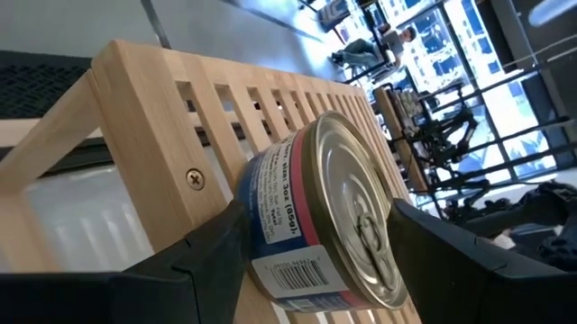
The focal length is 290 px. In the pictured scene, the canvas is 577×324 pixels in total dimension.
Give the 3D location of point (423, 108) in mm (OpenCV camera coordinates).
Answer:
(1166, -498, 2567)

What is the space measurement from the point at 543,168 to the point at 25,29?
4.336 meters

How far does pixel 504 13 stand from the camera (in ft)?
11.219

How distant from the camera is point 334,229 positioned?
0.092 metres

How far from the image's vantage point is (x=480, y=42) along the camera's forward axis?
350.9 centimetres

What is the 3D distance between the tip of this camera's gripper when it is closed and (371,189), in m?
0.038

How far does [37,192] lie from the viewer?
0.666ft

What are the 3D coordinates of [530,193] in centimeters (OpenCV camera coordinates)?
(50.9, 6.0, 61.3)

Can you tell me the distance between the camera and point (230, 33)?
2.210 meters

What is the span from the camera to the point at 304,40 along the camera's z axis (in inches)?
138.50

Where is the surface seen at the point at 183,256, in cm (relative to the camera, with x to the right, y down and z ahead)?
(-2.4, 2.0, 6.4)

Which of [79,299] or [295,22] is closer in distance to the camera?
[79,299]

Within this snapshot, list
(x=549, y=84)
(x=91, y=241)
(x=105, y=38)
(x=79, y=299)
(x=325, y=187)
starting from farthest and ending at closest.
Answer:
1. (x=549, y=84)
2. (x=105, y=38)
3. (x=91, y=241)
4. (x=325, y=187)
5. (x=79, y=299)

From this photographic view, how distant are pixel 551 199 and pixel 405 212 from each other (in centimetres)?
69.6

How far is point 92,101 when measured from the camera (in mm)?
112

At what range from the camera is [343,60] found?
154.25 inches

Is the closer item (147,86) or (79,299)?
(79,299)

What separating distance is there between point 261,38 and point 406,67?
82.54 inches

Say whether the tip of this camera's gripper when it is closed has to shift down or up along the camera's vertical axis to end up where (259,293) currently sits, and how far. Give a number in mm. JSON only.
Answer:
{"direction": "down", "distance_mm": 32}

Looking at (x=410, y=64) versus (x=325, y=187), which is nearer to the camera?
(x=325, y=187)

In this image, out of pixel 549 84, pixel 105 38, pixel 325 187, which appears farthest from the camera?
pixel 549 84

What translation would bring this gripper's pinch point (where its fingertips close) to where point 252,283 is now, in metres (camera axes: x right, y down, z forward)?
(-0.025, 0.027, 0.004)

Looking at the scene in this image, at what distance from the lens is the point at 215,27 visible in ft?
6.823

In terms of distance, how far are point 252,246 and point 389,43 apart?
417.3 cm

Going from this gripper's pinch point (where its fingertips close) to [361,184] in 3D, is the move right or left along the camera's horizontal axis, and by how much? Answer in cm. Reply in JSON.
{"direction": "right", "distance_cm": 2.1}

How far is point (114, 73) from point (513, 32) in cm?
452.0

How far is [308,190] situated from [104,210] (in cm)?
21.3
